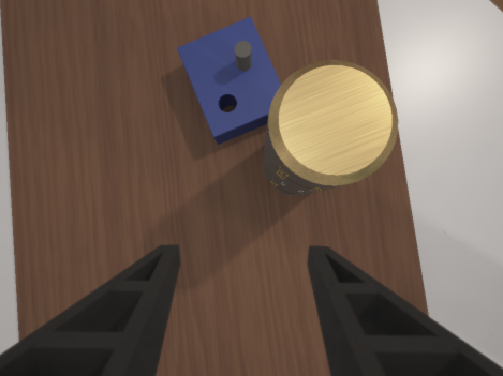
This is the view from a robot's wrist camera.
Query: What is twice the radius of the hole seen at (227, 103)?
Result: roughly 0.5 inches
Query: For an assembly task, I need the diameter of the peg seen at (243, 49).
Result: roughly 0.5 inches
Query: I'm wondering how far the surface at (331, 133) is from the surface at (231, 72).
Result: roughly 5.3 inches
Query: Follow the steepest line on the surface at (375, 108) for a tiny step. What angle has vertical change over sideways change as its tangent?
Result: roughly 0°
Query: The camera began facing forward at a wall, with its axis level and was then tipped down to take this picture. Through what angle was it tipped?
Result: roughly 87°
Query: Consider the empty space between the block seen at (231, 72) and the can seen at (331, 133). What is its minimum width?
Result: roughly 0.5 inches
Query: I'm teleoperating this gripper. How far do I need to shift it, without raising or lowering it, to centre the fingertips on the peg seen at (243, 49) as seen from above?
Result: roughly 4.6 inches
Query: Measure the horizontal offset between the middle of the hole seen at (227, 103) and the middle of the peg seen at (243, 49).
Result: roughly 1.3 inches
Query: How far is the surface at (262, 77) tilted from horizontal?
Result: roughly 0°
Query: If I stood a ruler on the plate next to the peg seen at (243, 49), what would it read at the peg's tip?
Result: roughly 0.9 inches
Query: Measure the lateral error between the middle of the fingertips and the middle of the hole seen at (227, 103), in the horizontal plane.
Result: roughly 3.5 inches
